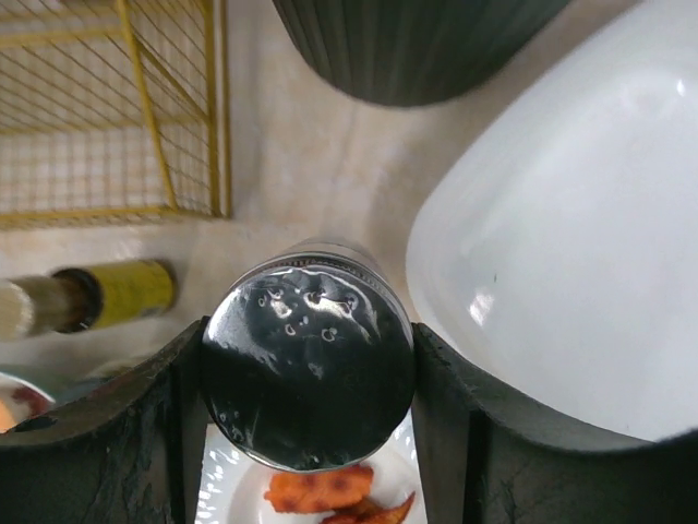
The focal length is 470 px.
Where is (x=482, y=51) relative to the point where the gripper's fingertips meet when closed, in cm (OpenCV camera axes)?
(7.8, -12.6, 8.9)

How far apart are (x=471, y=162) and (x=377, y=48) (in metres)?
0.080

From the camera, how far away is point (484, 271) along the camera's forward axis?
1.125ft

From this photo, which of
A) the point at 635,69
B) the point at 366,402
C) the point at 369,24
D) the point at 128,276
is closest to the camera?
the point at 366,402

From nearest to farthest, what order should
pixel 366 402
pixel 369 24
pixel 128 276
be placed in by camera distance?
pixel 366 402, pixel 369 24, pixel 128 276

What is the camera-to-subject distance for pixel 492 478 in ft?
0.229

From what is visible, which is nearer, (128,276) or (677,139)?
(128,276)

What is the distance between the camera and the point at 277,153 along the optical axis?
1.137ft

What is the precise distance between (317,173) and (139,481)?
29.1 cm

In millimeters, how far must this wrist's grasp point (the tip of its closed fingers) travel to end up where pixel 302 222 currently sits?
207

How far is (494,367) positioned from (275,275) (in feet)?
0.872

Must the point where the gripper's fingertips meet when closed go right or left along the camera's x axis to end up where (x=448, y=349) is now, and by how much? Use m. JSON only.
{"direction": "right", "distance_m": 0.036}

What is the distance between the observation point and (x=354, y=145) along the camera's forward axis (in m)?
0.346

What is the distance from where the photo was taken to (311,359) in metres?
0.117

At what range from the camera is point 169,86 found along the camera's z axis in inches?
13.55

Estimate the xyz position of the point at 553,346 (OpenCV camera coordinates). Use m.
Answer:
(0.146, 0.061, 0.343)

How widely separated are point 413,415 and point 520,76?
29.9cm

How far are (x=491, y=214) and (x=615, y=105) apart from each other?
115 mm

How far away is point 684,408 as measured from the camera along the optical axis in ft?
1.123

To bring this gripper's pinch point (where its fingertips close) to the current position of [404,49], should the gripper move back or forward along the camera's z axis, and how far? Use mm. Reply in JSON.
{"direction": "forward", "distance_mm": 79}

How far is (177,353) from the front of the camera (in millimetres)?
108

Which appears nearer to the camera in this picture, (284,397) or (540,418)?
(540,418)

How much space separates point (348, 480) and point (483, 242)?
0.628 ft

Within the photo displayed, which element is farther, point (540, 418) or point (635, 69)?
point (635, 69)

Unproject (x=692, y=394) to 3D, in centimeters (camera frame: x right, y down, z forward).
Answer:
(24.3, 9.4, 34.2)

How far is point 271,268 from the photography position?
121 mm

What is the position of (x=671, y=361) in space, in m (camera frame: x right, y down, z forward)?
(0.228, 0.071, 0.342)
